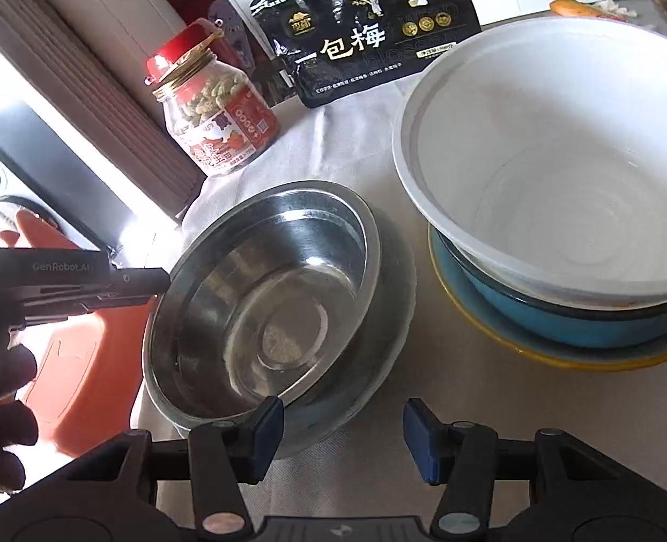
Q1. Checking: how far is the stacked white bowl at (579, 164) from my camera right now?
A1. 7.4 in

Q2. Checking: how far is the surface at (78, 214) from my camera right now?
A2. 56.6 in

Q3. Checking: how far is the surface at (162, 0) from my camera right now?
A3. 47.1 in

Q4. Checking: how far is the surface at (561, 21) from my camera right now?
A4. 5.5 in

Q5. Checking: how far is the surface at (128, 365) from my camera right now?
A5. 25.5 in

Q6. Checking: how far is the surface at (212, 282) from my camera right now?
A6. 11.5 in

